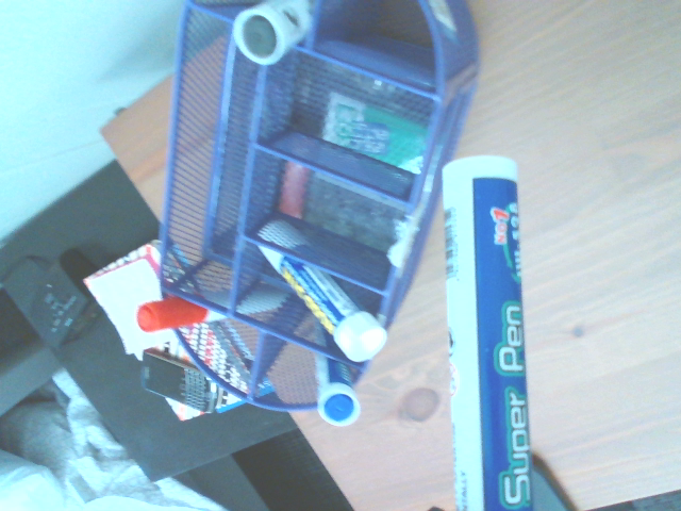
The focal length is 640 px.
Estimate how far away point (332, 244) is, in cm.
32.4
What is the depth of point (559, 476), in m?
0.406
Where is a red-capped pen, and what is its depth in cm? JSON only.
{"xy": [170, 313], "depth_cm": 30.1}
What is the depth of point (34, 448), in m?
1.150
